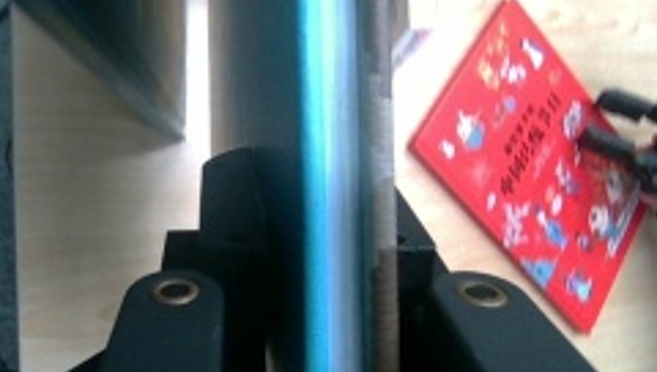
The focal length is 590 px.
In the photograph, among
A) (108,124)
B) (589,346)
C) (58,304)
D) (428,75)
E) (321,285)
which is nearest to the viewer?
(321,285)

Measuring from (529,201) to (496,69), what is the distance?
0.368 feet

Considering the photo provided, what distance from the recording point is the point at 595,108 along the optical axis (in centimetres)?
58.5

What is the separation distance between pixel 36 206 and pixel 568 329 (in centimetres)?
45.9

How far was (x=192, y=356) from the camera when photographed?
0.06 m

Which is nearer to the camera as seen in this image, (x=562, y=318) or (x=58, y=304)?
(x=58, y=304)

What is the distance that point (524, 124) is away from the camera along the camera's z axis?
528 mm

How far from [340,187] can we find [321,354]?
0.062 feet

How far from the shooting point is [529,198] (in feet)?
1.73

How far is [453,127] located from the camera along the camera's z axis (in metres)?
0.48

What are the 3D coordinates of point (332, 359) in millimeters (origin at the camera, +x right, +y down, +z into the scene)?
(0, 20, 67)

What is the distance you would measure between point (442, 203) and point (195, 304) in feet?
1.40

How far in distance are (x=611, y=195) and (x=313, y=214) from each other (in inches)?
22.85

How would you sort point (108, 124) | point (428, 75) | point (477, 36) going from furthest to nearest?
point (477, 36) → point (428, 75) → point (108, 124)

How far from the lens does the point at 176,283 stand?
0.244 feet

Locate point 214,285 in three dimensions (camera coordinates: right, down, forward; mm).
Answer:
(-15, 13, 75)

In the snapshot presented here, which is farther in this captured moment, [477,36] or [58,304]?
[477,36]

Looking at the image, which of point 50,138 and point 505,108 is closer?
point 50,138

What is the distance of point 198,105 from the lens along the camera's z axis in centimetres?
37.4

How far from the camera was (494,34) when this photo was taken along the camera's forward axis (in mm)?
516

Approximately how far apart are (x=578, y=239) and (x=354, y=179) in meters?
0.54

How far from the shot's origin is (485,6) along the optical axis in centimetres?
53.0

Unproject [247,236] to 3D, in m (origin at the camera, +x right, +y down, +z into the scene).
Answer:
(-0.012, 0.007, 0.084)
